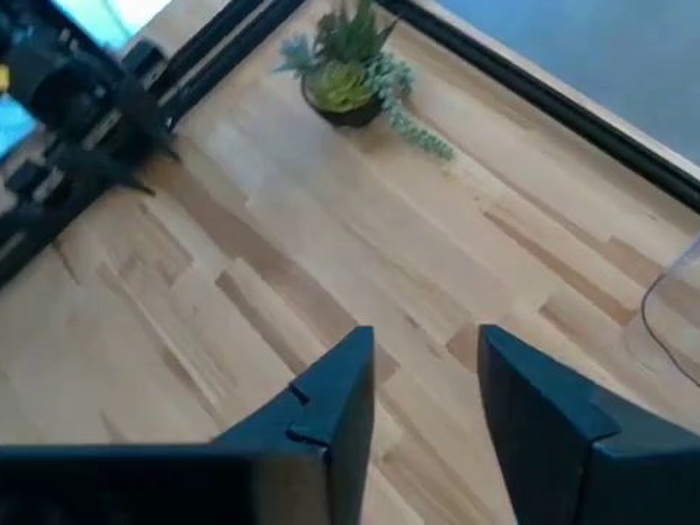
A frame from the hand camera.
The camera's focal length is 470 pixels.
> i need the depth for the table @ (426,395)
47.3 centimetres from the camera.
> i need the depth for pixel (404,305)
50.6 centimetres from the camera.
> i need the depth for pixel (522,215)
50.0 centimetres from the camera.
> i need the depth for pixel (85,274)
63.3 centimetres from the camera.
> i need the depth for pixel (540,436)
7.1 centimetres from the camera.
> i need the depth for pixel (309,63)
52.5 centimetres from the camera.
